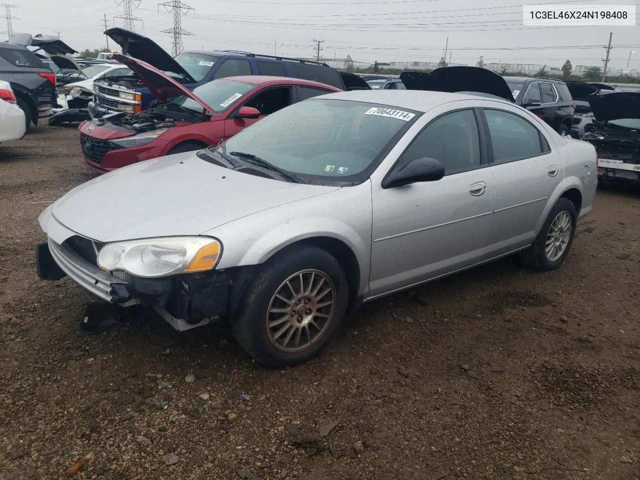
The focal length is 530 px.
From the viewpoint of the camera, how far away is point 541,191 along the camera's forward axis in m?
4.48

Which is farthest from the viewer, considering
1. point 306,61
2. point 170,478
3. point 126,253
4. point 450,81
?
point 306,61

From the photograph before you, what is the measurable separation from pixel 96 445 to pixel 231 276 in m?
1.01

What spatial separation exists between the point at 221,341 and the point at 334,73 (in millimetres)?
7355

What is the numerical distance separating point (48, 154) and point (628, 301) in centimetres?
926

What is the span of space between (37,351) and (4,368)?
20cm

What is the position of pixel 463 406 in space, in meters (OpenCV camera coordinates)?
(0.79, 0.92, 2.91)

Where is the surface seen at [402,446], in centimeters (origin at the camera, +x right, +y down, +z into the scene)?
(40, 101, 256)

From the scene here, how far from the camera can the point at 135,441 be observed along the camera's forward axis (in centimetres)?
247

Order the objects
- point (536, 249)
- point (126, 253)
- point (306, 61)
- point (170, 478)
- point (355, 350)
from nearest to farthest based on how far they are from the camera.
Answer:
point (170, 478) < point (126, 253) < point (355, 350) < point (536, 249) < point (306, 61)

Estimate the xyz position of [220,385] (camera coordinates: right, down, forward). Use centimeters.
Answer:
(-55, 81, 292)

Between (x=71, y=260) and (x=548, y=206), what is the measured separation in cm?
381

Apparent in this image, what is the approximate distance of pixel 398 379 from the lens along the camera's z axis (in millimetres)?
3117

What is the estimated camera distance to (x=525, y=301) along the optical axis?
4.36 meters

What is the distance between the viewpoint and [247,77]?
7.17 meters

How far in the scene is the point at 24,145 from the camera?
33.7ft

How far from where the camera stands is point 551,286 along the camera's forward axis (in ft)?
15.5

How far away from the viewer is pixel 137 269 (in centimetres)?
265

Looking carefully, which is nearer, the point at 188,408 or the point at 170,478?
the point at 170,478

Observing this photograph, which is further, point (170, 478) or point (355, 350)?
point (355, 350)

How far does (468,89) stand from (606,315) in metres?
4.73

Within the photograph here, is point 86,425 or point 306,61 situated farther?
point 306,61

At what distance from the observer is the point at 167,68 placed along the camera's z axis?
24.7 feet
